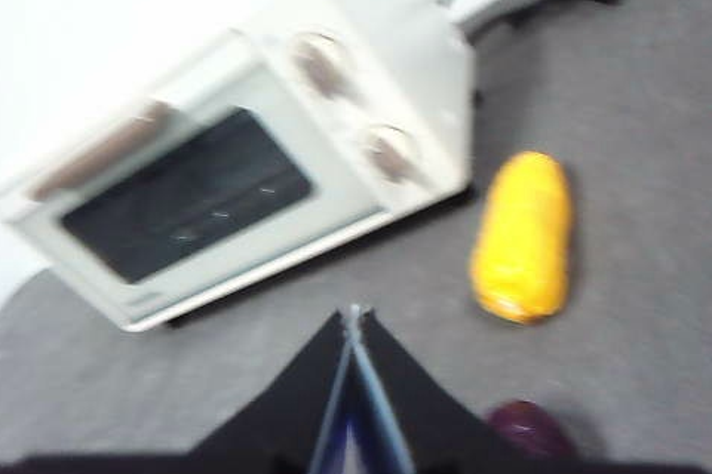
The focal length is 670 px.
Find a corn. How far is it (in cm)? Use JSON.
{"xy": [518, 259], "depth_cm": 35.7}
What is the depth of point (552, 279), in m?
0.358
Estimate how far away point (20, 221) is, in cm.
55.1
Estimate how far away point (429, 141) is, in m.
0.448
